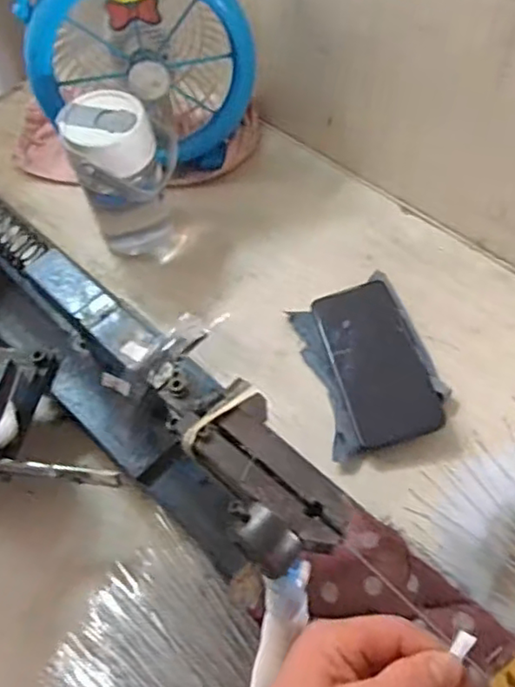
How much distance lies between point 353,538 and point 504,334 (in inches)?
11.02

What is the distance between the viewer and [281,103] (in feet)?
2.392

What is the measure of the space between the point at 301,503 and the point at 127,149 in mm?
369

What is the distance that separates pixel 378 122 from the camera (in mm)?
648

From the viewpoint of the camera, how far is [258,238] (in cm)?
67.8

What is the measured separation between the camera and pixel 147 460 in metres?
0.493

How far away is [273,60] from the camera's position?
69.7 centimetres

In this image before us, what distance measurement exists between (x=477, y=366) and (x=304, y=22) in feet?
1.315

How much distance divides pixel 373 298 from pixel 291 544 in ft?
0.993

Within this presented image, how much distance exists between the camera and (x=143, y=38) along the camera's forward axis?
61.3 cm

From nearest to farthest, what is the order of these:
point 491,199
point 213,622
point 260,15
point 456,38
1. point 213,622
2. point 456,38
3. point 491,199
4. point 260,15

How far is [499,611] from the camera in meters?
0.457

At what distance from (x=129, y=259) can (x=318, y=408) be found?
0.903 feet

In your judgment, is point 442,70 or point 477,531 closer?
point 477,531

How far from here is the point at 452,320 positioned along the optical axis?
2.013 ft

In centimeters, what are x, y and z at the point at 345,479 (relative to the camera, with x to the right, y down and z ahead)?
(7.6, 11.5, 53.3)

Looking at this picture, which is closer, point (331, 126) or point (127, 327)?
point (127, 327)

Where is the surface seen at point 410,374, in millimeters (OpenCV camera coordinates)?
(137, 27, 547)

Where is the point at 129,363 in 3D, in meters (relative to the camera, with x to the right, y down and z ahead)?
(-0.082, 0.012, 0.407)

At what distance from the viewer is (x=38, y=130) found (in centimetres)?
77.9

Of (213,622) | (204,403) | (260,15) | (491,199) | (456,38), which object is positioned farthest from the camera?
(260,15)

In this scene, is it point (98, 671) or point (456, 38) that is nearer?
point (98, 671)
